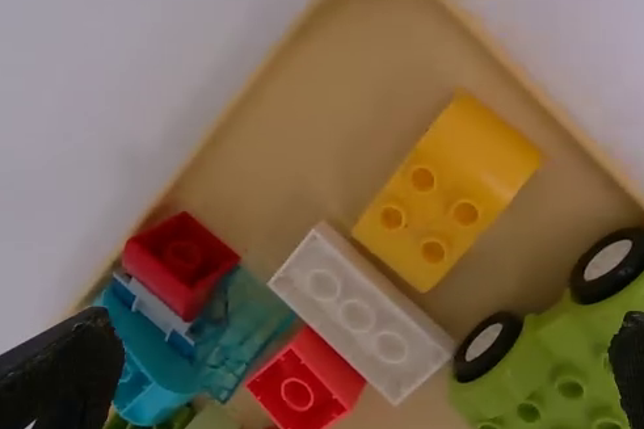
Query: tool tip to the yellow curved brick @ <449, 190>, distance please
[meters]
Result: 0.065
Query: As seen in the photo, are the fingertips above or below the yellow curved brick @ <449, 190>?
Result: below
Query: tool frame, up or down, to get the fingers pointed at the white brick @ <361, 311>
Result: down
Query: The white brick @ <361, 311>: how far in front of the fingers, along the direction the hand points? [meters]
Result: 0.066
